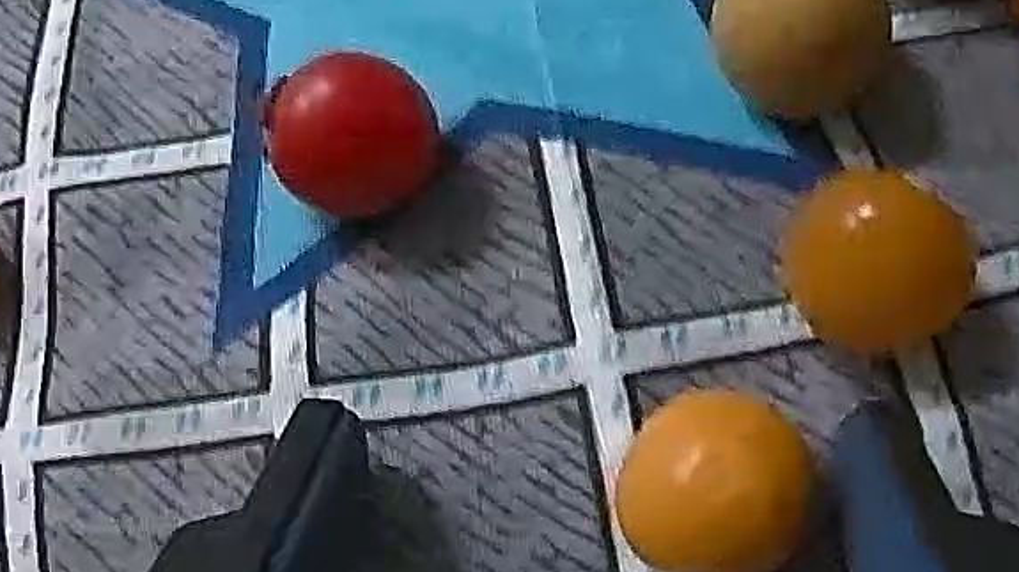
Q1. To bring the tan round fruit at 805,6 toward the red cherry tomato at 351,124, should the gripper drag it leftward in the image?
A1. yes

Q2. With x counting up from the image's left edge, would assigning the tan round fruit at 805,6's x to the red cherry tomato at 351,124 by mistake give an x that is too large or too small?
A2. too large

